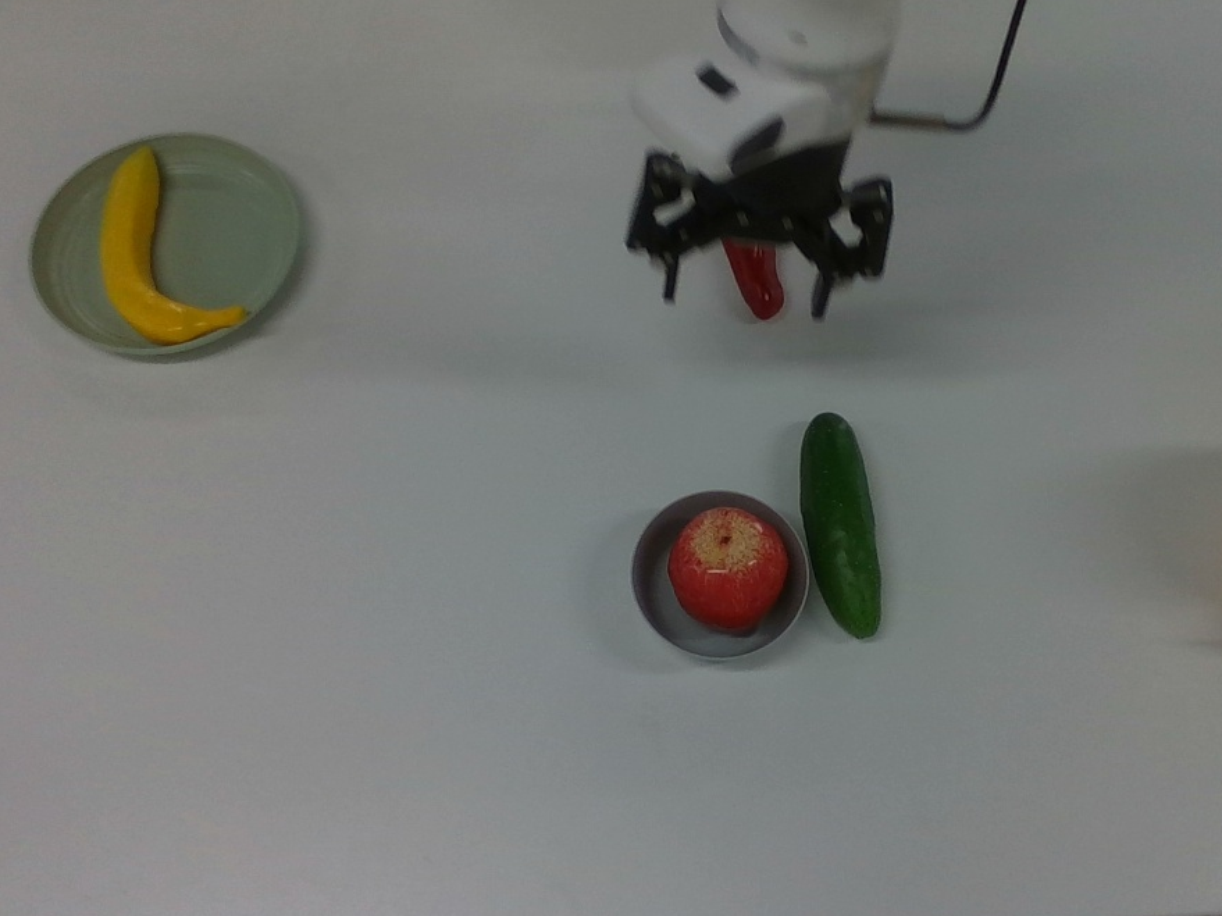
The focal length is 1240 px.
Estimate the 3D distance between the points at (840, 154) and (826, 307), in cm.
14.1
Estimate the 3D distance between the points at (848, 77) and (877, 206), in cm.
11.8
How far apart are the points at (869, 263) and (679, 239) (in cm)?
11.1
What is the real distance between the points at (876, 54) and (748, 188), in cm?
10.1
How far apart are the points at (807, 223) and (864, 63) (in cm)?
13.3
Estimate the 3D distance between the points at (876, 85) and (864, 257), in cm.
13.3
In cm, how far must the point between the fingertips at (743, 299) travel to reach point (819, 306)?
4.9
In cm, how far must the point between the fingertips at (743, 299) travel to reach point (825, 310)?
5.1
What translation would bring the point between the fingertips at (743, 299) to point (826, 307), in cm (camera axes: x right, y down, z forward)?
5.1, 0.6, -0.7
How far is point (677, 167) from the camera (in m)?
0.68
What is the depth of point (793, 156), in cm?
62.1
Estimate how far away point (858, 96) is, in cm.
59.3
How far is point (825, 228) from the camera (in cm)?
71.9
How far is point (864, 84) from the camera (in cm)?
58.8
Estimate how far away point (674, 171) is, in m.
0.68
